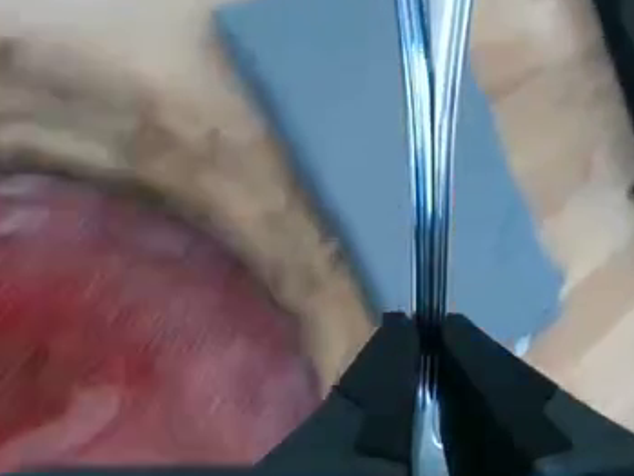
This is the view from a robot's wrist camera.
In the comparison between the gray napkin at pixel (387, 175) and pixel (166, 333), the closer to the camera is pixel (166, 333).
Of pixel (142, 37) and pixel (393, 209), the shallower in depth is pixel (142, 37).
Depth-wise, of pixel (278, 344) and pixel (620, 122), the nearer is pixel (278, 344).
Pixel (46, 126) appears at a camera distance of 8.7 inches.
The camera is separated from pixel (445, 104) by 3.8 inches.
Between pixel (393, 209) and the gray napkin at pixel (387, 175), the distance is 0.7 inches.
